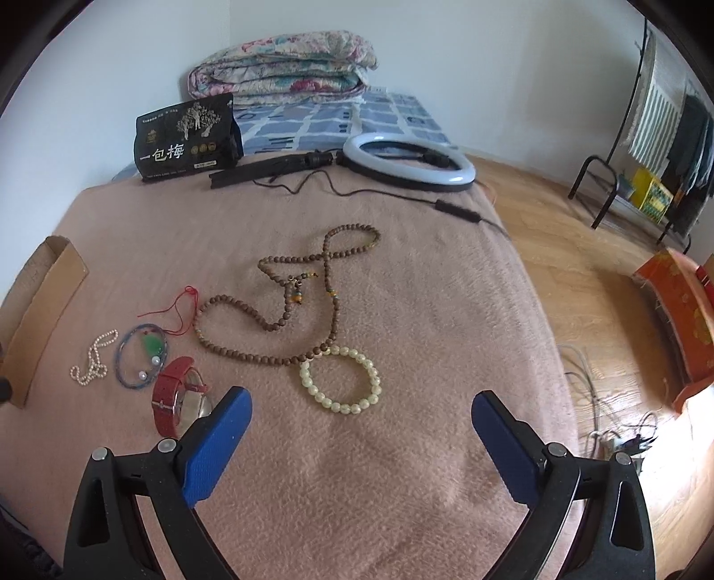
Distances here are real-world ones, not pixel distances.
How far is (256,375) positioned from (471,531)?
211 mm

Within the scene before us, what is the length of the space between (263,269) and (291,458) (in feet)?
0.564

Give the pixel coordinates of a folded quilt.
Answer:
[281,63]

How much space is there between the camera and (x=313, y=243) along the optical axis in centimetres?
30.6

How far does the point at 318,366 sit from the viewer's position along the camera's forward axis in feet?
0.718

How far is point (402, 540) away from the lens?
14.1 centimetres

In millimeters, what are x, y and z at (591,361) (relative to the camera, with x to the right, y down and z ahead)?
(712, 158, 607)

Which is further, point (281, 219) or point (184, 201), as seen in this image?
point (184, 201)

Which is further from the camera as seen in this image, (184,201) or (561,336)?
(561,336)

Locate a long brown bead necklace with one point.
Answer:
(290, 297)

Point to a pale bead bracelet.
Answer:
(342, 379)

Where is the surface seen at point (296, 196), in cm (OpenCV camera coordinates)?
(-9.1, -16.6, 36.8)

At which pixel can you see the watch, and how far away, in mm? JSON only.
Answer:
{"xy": [176, 397], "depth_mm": 144}

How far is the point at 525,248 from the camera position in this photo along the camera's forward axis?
2.902 feet

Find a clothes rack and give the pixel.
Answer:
(616, 186)

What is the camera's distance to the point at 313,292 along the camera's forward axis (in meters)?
0.262

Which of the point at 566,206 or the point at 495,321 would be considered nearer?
the point at 495,321

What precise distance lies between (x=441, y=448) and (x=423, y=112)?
1.121 m

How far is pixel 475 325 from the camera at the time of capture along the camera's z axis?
0.827ft

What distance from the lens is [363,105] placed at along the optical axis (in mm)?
849

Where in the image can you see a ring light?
(408, 163)

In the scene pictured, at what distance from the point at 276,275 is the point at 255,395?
11.1 cm

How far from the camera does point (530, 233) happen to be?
953 mm
